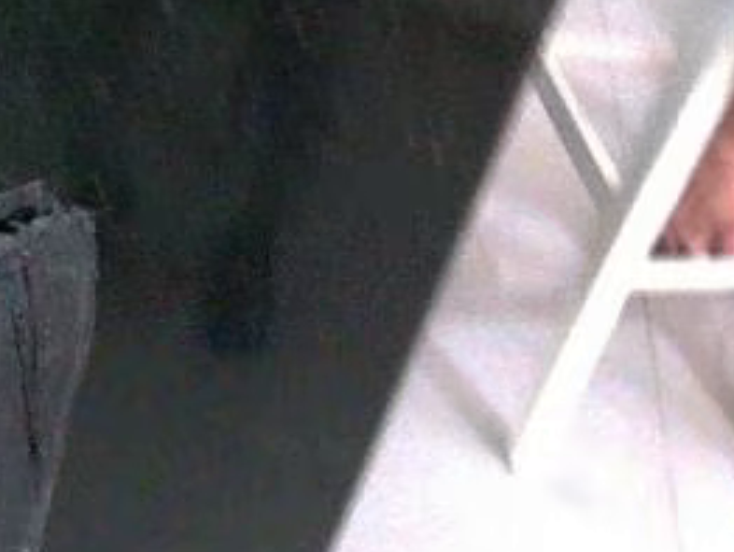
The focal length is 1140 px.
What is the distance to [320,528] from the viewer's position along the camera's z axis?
0.57 m

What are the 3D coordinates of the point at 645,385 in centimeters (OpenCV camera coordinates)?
(29.5, 11.3, 124.1)

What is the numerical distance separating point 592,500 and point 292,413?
66.8cm

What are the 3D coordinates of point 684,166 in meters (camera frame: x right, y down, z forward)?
(0.245, -0.084, 0.880)

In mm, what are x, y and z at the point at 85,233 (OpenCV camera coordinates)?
(-27, -4, 109)

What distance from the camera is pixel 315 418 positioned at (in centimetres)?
51.3

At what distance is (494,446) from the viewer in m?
1.12

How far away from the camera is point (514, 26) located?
1.200ft

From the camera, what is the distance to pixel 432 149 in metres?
0.40

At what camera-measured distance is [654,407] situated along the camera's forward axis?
1.22 m

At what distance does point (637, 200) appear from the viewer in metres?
0.91

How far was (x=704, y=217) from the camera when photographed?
0.99 metres

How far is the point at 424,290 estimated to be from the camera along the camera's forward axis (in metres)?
0.45
